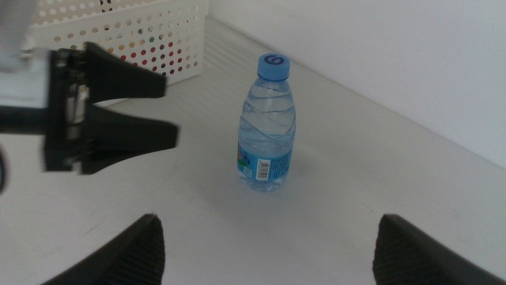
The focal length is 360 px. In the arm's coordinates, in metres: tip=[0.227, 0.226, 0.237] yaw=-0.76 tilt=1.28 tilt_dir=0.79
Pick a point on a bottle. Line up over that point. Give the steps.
Bottle: at (267, 117)
Going straight down, the gripper lands: below the image
Gap right in the image ≈ 0.015 m
Gap up in the image ≈ 0.232 m
Image right, in the arm's axes = (cos(yaw), sin(yaw)) = (cos(-0.76), sin(-0.76)) = (0.725, -0.689)
Image up, in the arm's axes = (-sin(yaw), cos(yaw)) = (0.689, 0.725)
Move = gap right * image right + gap up * image up = 0.015 * (0.725, -0.689) + 0.232 * (0.689, 0.725) = (0.171, 0.158) m
Goal = tip + move = (0.227, 0.226) + (0.171, 0.158) = (0.398, 0.384) m
Distance to move = sqrt(0.171^2 + 0.158^2) = 0.233 m
Lined up already (within 0.02 m)? 0.233 >= 0.02, so no
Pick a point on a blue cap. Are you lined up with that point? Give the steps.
Blue cap: at (273, 71)
Going straight down, the gripper lands: below the image
Gap right in the image ≈ 0.015 m
Gap up in the image ≈ 0.235 m
Image right, in the arm's axes = (cos(yaw), sin(yaw)) = (cos(-0.76), sin(-0.76)) = (0.725, -0.689)
Image up, in the arm's axes = (-sin(yaw), cos(yaw)) = (0.689, 0.725)
Move = gap right * image right + gap up * image up = 0.015 * (0.725, -0.689) + 0.235 * (0.689, 0.725) = (0.173, 0.160) m
Goal = tip + move = (0.227, 0.226) + (0.173, 0.160) = (0.400, 0.386) m
Distance to move = sqrt(0.173^2 + 0.160^2) = 0.236 m
Lined up (within 0.02 m)? 0.236 >= 0.02, so no
